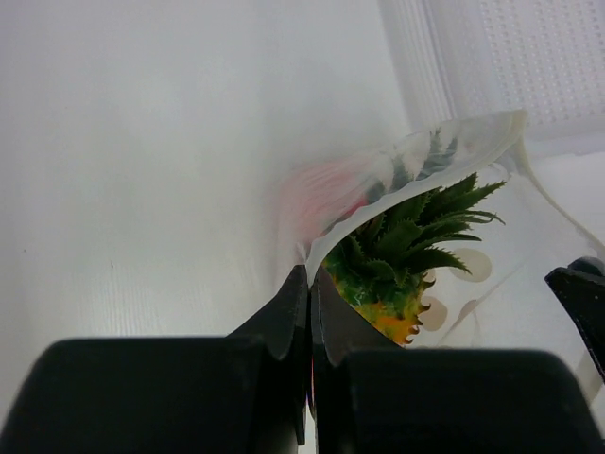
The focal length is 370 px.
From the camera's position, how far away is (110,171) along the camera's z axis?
375mm

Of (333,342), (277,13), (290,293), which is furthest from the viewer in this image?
(277,13)

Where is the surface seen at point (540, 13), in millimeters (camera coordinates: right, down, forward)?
(268, -246, 420)

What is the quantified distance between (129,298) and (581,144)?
20.56 inches

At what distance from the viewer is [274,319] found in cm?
9.0

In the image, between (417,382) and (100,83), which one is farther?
(100,83)

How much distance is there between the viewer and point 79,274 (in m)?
0.37

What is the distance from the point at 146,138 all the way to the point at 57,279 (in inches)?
6.57

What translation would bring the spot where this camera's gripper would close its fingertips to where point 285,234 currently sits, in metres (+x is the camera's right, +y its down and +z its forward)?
(-0.024, -0.012, 0.236)

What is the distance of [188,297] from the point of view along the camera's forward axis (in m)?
0.37

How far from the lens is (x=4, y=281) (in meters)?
0.36

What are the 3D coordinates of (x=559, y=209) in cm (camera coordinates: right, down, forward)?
(28.2, -2.0, 40.9)

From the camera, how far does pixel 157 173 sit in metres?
0.38

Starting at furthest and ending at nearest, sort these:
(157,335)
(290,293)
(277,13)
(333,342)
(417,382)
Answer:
(277,13) → (157,335) → (290,293) → (333,342) → (417,382)

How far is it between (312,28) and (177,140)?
190mm

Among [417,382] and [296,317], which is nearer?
[417,382]

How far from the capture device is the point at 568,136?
415 mm

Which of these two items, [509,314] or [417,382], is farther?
[509,314]

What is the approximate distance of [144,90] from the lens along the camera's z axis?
0.38 metres

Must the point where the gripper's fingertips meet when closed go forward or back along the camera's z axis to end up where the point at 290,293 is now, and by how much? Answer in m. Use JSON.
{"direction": "back", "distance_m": 0.039}

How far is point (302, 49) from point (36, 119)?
28.5 cm

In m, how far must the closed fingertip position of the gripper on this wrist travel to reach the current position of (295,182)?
0.25

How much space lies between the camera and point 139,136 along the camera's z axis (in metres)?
0.38

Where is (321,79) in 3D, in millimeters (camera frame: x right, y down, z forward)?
(16, -159, 398)

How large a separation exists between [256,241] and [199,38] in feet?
0.74

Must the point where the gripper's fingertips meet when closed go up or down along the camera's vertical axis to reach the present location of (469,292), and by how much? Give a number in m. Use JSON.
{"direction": "down", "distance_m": 0.051}

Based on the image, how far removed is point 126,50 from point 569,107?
1.617 ft
